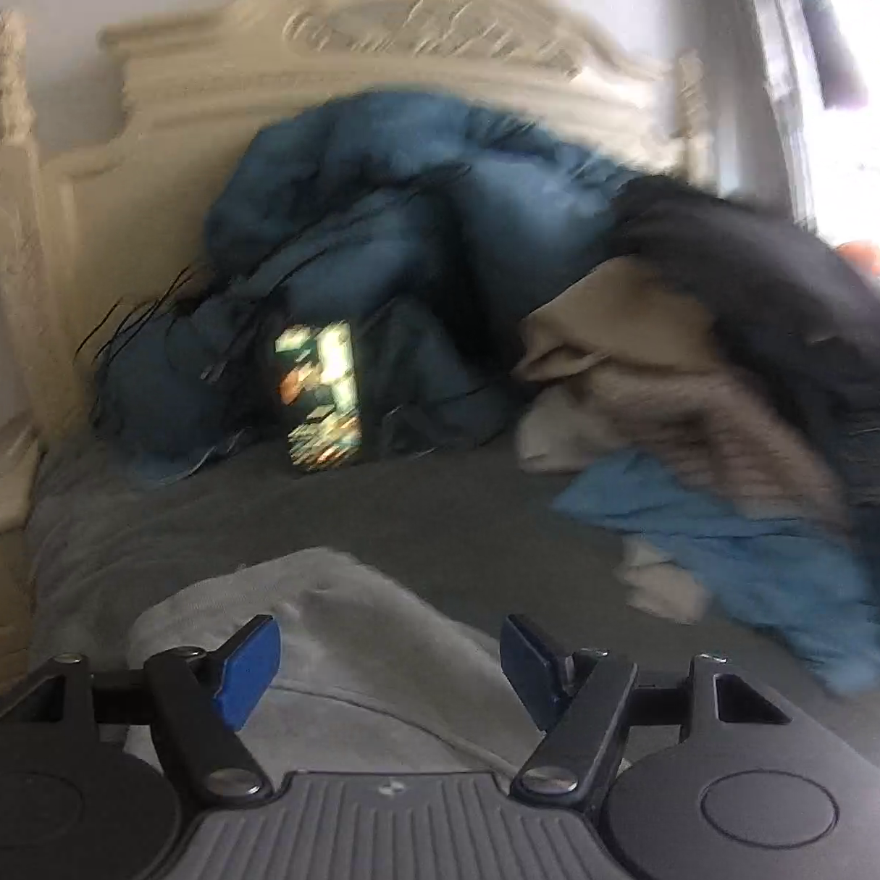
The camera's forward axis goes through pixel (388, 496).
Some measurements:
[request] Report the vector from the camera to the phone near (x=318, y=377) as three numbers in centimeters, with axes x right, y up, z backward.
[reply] -7.8, 12.2, -55.9
